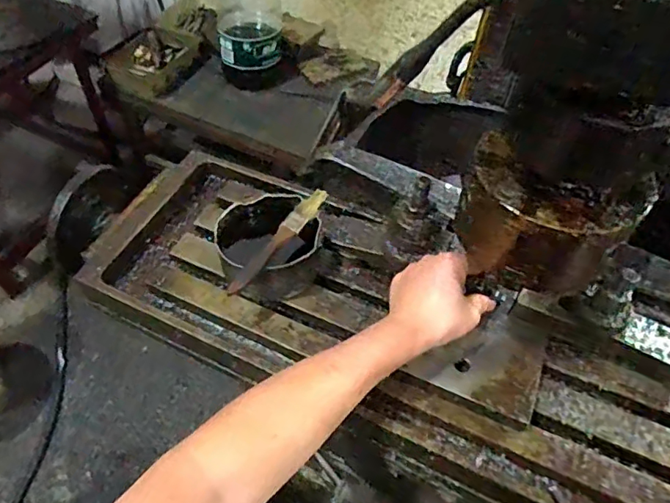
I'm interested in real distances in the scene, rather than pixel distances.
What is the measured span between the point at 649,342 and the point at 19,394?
1.350 meters

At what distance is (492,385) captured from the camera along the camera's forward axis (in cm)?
48.9

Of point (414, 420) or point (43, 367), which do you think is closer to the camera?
point (414, 420)

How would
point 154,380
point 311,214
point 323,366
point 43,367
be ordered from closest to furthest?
point 323,366, point 311,214, point 43,367, point 154,380

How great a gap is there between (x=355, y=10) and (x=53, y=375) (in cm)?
141.4

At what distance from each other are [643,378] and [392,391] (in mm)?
230

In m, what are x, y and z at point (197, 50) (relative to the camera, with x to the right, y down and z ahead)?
(-0.422, -0.614, 1.557)

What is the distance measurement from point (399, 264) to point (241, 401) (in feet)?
0.746

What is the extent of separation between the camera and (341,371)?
396 millimetres

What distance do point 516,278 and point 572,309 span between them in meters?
0.121

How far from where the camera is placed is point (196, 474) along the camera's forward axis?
0.303 meters

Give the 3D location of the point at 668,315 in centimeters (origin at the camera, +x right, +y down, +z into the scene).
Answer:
(33.3, 6.4, 57.4)

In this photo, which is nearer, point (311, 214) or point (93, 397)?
point (311, 214)

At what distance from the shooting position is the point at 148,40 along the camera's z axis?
1498 millimetres

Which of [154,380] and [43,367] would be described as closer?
[43,367]

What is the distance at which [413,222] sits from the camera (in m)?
0.508

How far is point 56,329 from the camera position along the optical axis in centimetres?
141.6

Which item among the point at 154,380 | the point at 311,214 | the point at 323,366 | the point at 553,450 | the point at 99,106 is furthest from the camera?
the point at 99,106

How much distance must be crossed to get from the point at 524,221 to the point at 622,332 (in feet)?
0.642

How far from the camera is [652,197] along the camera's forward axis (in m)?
0.390

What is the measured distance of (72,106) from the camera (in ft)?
7.553

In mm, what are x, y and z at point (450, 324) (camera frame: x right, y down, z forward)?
(94, 61, 454)

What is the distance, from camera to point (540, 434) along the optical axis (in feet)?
1.573
